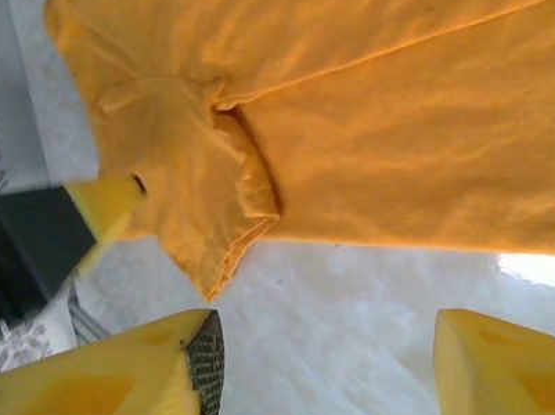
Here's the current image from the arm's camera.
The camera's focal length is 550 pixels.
Guess how far the cloth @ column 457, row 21 is from the lens. (Unit: m)
0.198 m
distance left right from fingers to the cloth? (Unit: m)
right: 0.048 m
In the wrist-mounted camera's picture, how far above or below the tool's aim does the cloth appear? (Unit: m)
up: 0.022 m
